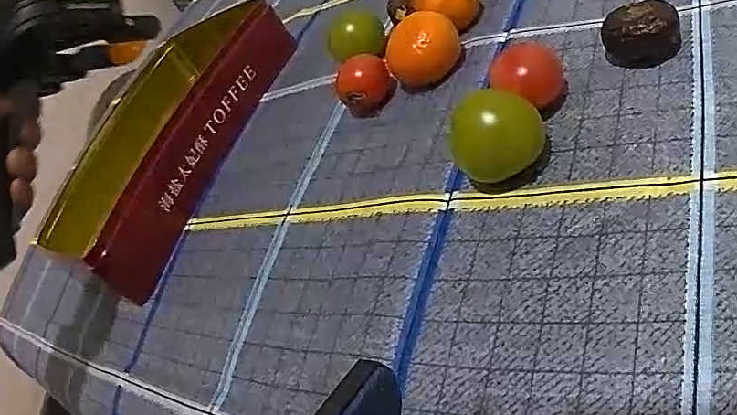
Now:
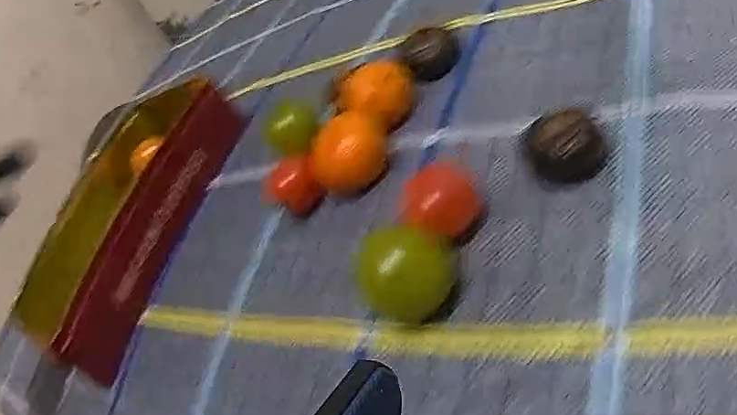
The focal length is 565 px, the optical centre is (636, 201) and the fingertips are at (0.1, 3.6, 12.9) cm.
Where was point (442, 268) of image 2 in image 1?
[535, 130]
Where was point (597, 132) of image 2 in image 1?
[673, 19]
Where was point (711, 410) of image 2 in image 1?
out of view
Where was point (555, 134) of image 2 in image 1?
[636, 18]
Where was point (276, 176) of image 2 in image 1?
[340, 77]
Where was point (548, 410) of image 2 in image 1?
[646, 247]
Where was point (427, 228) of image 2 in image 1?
[519, 95]
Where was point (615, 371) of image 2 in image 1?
[708, 210]
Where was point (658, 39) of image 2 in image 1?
out of view
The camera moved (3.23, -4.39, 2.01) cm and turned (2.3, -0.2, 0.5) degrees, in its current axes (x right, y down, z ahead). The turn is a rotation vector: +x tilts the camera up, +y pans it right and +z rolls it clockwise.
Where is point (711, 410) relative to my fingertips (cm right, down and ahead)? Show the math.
Same point in image 1: out of view, so can't triangulate
Depth ≈ 16.0 cm
Right of the camera ≈ 2.3 cm
Down from the camera ≈ 6.3 cm
Offset = (right, down, depth) - fingertips = (2.3, 6.3, 16.0) - (0.1, 3.6, 12.9) = (2.2, 2.7, 3.1) cm
Is that point where the fingertips would close? no
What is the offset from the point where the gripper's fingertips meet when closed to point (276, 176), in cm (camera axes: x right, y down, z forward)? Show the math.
Same point in image 1: (340, 77)
Lens distortion: too large to triangulate
Depth ≈ 25.2 cm
Right of the camera ≈ -18.9 cm
Down from the camera ≈ -1.3 cm
Offset = (right, down, depth) - fingertips = (-18.9, -1.3, 25.2) - (0.1, 3.6, 12.9) = (-19.0, -4.9, 12.3) cm
Is that point where the fingertips would close? no
